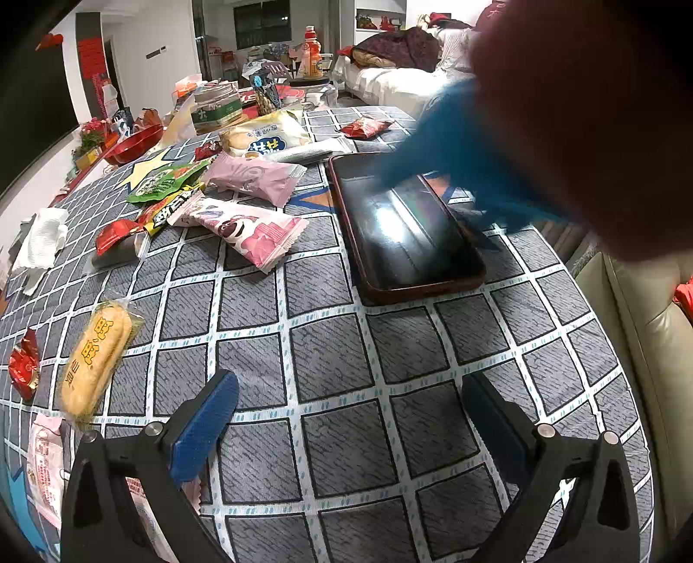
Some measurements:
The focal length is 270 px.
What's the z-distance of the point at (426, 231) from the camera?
The point at (426, 231) sits about 153 mm away.
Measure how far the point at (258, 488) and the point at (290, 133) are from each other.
That's roughly 273 mm.
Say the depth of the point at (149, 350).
Depth: 113 mm.
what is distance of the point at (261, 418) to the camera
Estimated at 100 mm.
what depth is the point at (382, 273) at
I'd estimate 134 mm.
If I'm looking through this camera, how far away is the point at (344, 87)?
1904 mm or so.
